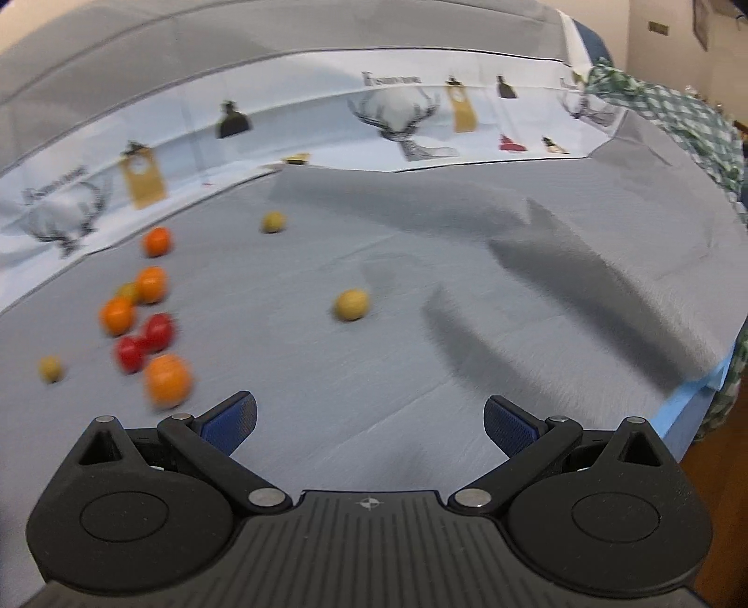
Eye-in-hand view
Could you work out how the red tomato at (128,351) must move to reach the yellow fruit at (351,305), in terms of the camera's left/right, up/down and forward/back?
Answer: Right by 19.2 cm, then up by 4.0 cm, then forward by 4.5 cm
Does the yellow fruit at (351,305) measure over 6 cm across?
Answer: No
